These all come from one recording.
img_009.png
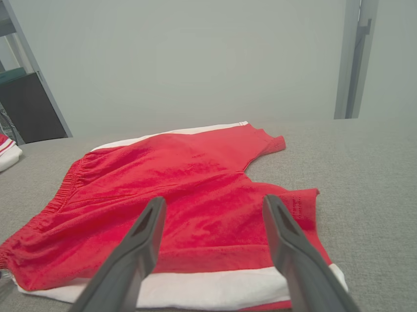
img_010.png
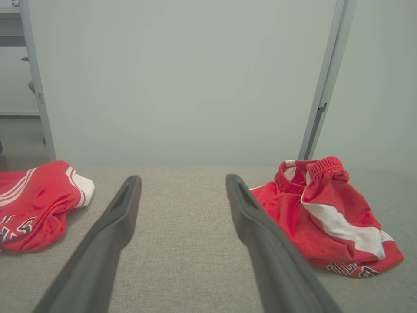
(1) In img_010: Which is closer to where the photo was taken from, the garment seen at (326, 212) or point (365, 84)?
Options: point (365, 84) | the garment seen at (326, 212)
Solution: the garment seen at (326, 212)
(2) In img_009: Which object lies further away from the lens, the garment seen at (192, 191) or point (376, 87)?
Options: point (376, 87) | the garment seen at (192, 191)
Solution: point (376, 87)
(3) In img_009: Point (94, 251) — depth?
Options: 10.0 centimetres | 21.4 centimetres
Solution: 21.4 centimetres
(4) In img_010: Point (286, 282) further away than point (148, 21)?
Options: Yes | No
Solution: No
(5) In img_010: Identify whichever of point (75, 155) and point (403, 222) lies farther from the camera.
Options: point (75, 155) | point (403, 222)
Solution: point (75, 155)
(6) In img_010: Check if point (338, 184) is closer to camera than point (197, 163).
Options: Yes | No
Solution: Yes
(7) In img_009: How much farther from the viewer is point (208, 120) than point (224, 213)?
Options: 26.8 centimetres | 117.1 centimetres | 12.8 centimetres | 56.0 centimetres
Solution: 56.0 centimetres
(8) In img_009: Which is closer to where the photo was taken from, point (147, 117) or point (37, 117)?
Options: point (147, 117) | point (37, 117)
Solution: point (147, 117)
